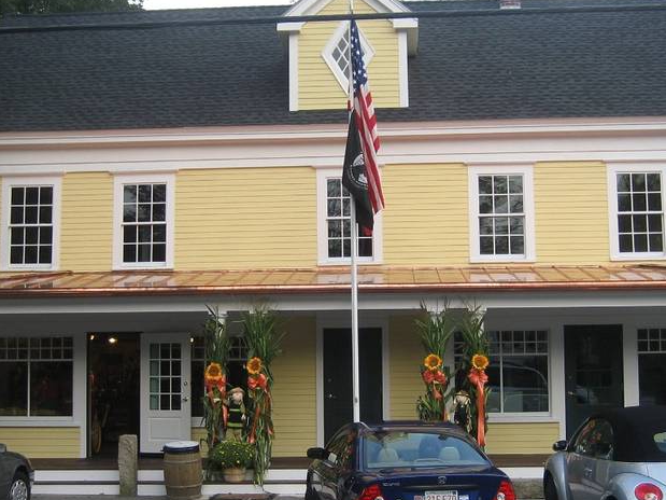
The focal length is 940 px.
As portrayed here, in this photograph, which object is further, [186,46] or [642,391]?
[186,46]

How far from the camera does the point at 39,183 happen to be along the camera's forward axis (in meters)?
18.2

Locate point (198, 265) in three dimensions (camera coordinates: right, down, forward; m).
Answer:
(-2.52, 0.29, 17.72)

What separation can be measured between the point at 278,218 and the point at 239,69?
3.74 m

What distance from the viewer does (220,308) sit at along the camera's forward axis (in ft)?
49.7

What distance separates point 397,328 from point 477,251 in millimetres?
2051

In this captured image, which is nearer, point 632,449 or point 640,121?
point 632,449

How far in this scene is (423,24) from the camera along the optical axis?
2090 cm

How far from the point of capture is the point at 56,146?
59.2 ft

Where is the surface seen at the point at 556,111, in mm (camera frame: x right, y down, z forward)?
(4165, -2573, 17476)

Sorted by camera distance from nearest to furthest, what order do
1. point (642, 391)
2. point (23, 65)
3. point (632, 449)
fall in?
1. point (632, 449)
2. point (642, 391)
3. point (23, 65)

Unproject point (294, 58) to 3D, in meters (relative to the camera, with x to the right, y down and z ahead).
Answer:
(-0.75, -3.70, 18.25)

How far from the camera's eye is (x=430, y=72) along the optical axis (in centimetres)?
1899

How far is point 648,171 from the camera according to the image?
17.4 m

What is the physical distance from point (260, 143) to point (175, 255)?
8.69 feet

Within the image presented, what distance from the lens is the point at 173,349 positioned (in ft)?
57.6

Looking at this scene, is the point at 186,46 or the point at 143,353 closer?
the point at 143,353

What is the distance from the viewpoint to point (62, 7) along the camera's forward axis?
29.6 metres

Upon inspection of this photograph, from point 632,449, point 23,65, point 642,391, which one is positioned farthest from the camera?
point 23,65

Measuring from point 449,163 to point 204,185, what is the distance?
4.63m

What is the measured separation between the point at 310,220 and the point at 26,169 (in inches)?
219

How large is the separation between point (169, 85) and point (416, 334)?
23.5 ft

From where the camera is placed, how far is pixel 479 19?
20953mm
